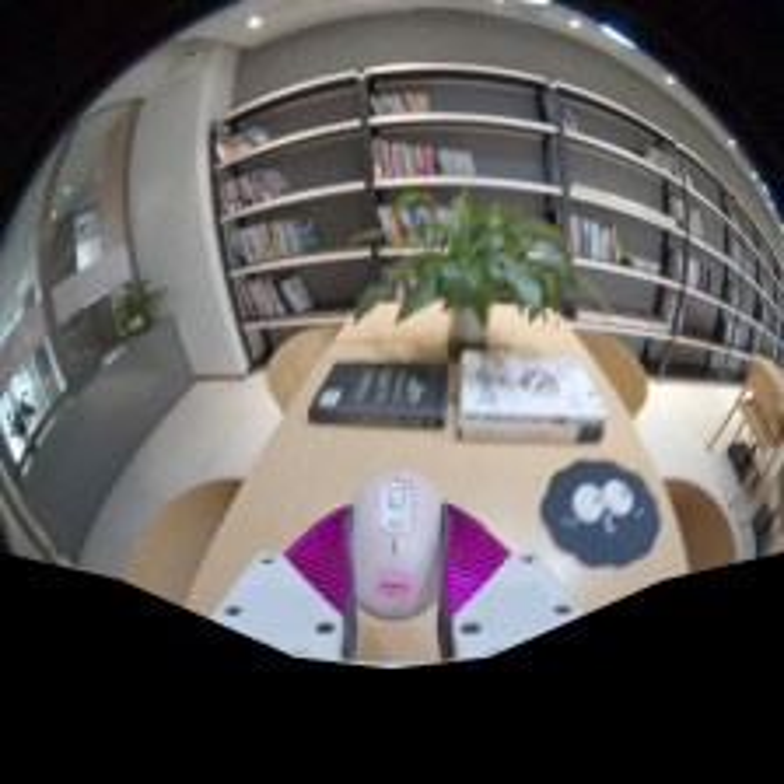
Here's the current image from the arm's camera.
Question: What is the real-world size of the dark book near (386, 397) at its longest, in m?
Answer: 0.236 meters

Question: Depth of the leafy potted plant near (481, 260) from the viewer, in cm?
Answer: 48.6 centimeters

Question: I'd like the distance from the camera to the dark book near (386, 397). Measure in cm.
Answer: 55.6 centimeters

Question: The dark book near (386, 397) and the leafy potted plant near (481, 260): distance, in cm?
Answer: 29.9 centimeters

